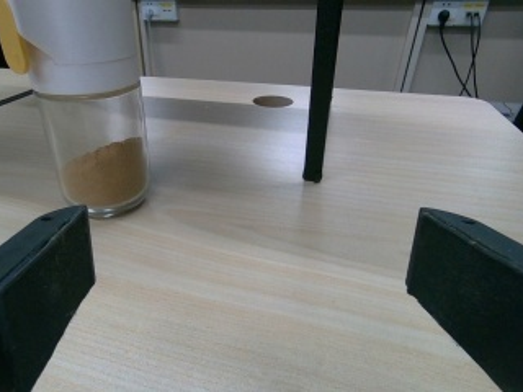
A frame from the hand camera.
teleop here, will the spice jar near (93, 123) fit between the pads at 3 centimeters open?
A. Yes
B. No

B

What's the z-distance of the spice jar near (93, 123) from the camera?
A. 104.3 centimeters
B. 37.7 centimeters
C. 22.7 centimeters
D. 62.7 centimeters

C

